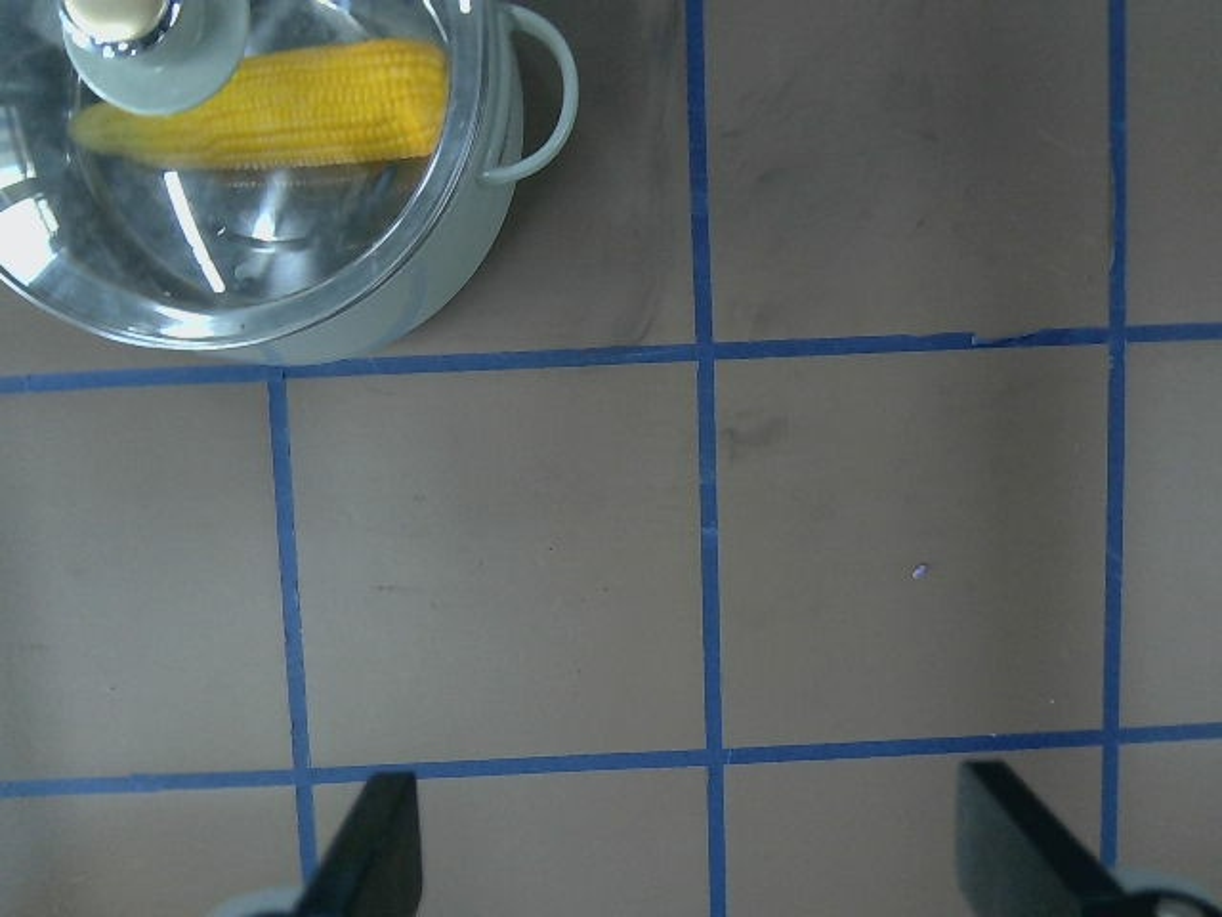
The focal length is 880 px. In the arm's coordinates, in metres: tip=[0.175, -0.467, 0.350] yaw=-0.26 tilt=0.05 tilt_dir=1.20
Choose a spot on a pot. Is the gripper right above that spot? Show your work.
Pot: at (193, 258)
Going straight down, the gripper lands at: (635, 533)
Error right in the picture ≈ -0.212 m
Error up in the picture ≈ 0.145 m
Picture right, in the arm's axes = (cos(yaw), sin(yaw)) = (cos(-0.26), sin(-0.26)) = (0.966, -0.257)
Picture up, in the arm's axes = (-sin(yaw), cos(yaw)) = (0.257, 0.966)
Move = error right * picture right + error up * picture up = -0.212 * (0.966, -0.257) + 0.145 * (0.257, 0.966) = (-0.168, 0.195) m
New position = tip + move = (0.175, -0.467) + (-0.168, 0.195) = (0.007, -0.272) m
Length of the move = sqrt((-0.168)^2 + 0.195^2) = 0.257 m
Lined up (within 0.02 m)? 0.257 >= 0.02, so no
